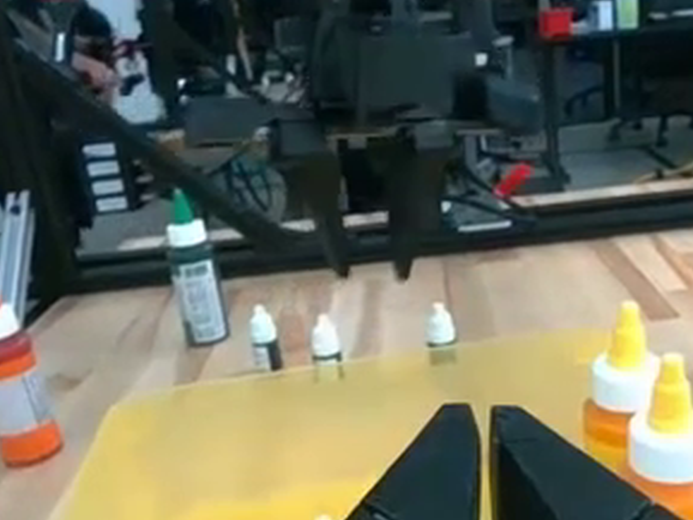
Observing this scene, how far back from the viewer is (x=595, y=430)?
0.29 metres

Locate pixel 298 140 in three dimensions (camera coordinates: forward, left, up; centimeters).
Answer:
(38.9, 2.2, 5.8)

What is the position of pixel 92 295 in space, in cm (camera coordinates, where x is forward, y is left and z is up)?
(78.6, 24.5, -3.6)

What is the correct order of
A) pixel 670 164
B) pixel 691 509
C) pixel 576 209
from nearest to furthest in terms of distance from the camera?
pixel 691 509, pixel 576 209, pixel 670 164

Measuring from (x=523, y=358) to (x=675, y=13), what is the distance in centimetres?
401.1

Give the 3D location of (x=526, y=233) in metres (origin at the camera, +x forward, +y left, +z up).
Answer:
(0.757, -0.177, 0.025)

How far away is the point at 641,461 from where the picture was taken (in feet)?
0.80

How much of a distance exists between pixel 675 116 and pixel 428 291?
4.27 metres

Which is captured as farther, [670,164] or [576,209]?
[670,164]

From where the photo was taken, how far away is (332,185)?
399 mm

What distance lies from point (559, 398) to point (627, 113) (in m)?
4.23

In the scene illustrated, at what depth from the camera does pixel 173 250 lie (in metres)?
0.60

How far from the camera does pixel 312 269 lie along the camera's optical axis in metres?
0.78

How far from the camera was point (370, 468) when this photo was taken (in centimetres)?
41.3

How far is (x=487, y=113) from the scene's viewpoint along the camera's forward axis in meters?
0.41

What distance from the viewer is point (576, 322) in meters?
0.57

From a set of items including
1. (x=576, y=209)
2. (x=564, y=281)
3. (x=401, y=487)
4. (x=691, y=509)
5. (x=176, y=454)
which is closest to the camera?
(x=401, y=487)

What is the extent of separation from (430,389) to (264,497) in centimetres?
10.5

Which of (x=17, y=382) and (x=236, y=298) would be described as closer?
(x=17, y=382)

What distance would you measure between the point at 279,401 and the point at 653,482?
20.7 centimetres

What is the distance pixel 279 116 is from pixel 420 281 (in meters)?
0.33

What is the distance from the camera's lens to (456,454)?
85 millimetres

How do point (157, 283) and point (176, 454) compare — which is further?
point (157, 283)
